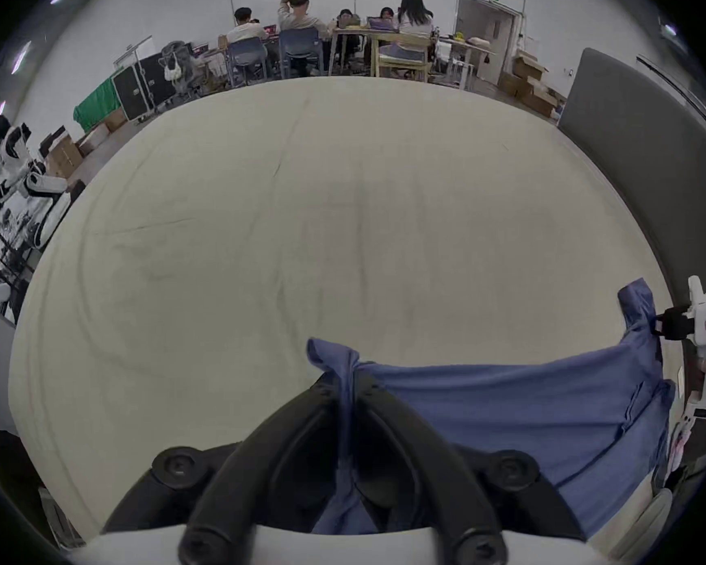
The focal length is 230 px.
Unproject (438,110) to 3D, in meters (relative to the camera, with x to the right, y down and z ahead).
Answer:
(0.230, -0.451, 0.470)

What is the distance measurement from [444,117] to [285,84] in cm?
62.5

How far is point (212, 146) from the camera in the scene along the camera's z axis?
14.59 inches

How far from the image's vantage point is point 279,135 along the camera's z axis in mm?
372

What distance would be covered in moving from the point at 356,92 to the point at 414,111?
0.731 feet

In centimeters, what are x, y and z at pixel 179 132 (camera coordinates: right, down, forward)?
(-51.3, -44.3, 45.8)

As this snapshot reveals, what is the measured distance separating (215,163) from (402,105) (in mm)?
469

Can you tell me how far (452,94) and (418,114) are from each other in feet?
1.26

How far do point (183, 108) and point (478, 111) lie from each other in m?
1.19

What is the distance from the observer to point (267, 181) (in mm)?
295

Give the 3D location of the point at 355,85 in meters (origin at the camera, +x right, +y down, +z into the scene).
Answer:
(0.013, -0.647, 0.580)

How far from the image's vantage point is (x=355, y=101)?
476 millimetres

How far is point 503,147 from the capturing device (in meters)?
0.39

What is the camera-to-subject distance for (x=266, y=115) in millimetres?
442

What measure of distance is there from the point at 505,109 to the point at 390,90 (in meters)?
0.48

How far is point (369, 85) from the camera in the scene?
0.59 meters

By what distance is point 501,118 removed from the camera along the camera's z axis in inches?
20.23

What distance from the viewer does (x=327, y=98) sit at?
0.50 m
